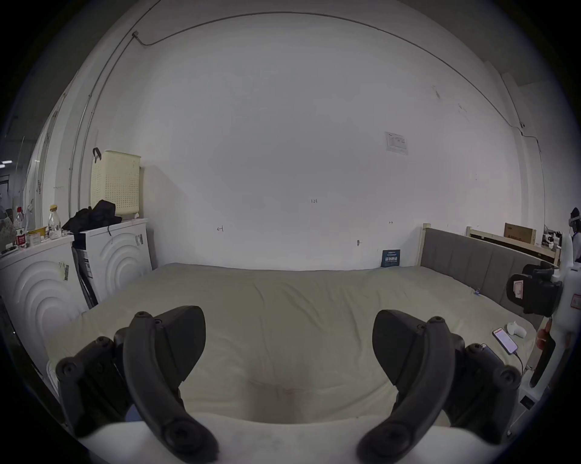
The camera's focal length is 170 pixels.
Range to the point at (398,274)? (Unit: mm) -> about 976 millimeters
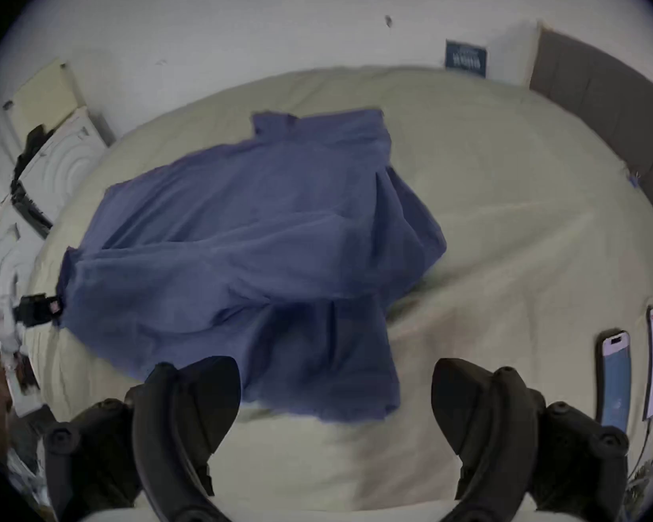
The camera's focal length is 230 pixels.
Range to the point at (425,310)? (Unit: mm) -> about 141 millimeters
